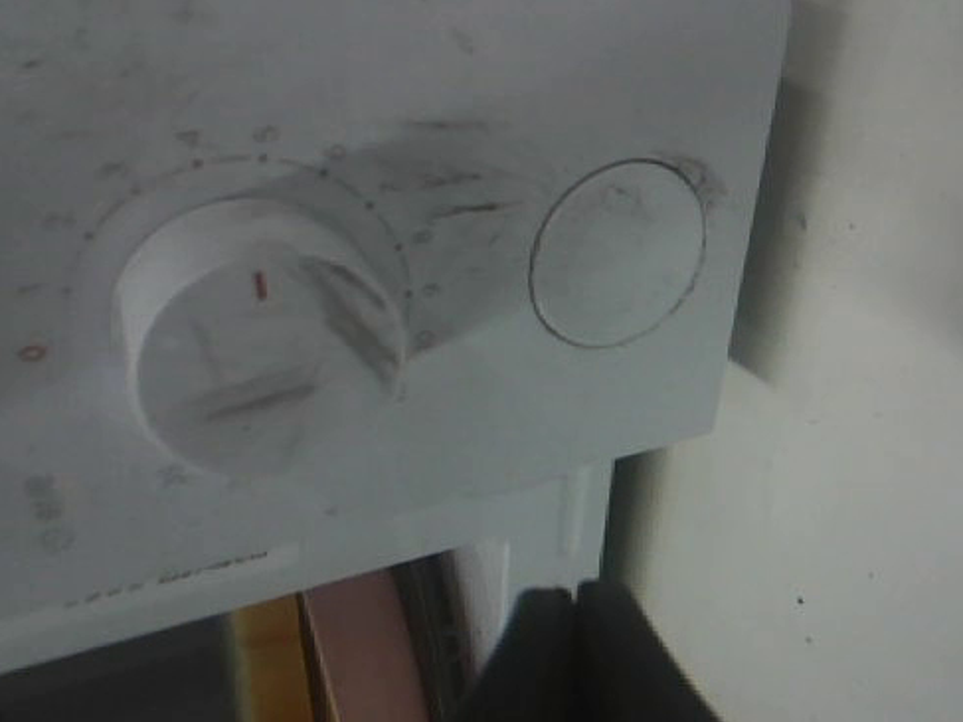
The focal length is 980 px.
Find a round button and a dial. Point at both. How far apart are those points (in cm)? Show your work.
Round button: at (617, 252), depth ≈ 17.0 cm
Dial: at (254, 343), depth ≈ 12.9 cm
Gap in the image plane ≈ 5.3 cm
Depth gap = 17.0 - 12.9 = 4.1 cm
Straight-line distance = √(gap in the image plane² + depth gap²) = √(5.3² + 4.1²) = 6.7 cm
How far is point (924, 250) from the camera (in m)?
0.17
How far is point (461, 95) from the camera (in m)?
0.14
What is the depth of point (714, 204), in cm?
17.5
